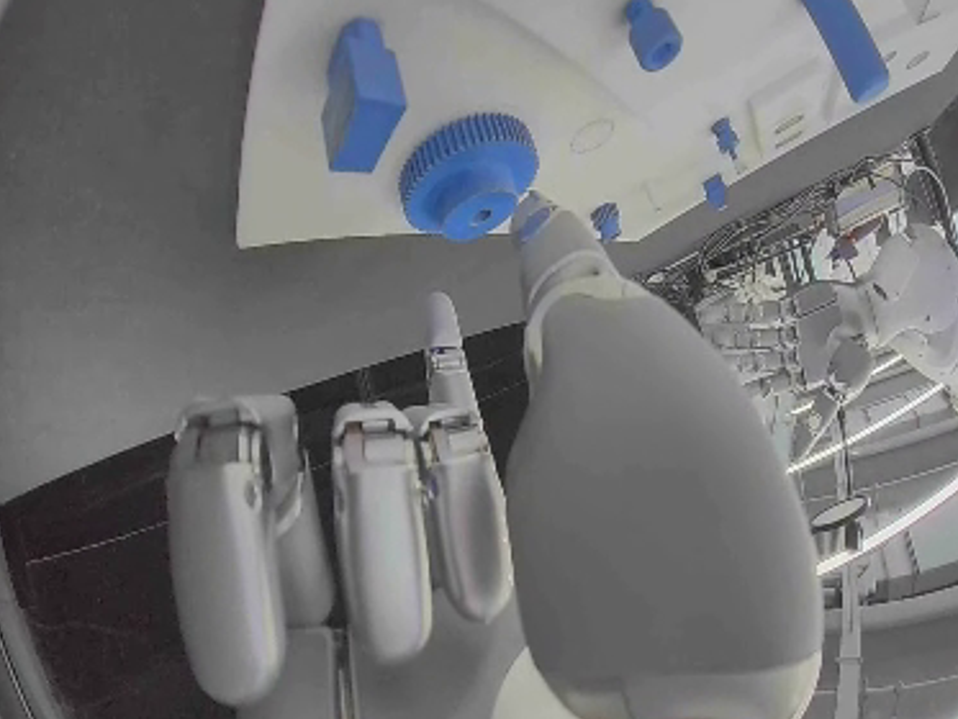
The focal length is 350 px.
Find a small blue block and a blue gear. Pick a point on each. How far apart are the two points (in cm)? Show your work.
Small blue block: at (365, 98), depth ≈ 6.0 cm
Blue gear: at (468, 175), depth ≈ 12.2 cm
Offset across the image ≈ 1.7 cm
Depth offset = 12.2 − 6.0 = 6.2 cm
Distance = √(offset across the image² + depth offset²) = √(1.7² + 6.2²) = 6.4 cm
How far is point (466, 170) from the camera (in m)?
0.122
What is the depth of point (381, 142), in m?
0.072
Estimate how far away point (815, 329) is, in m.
0.288
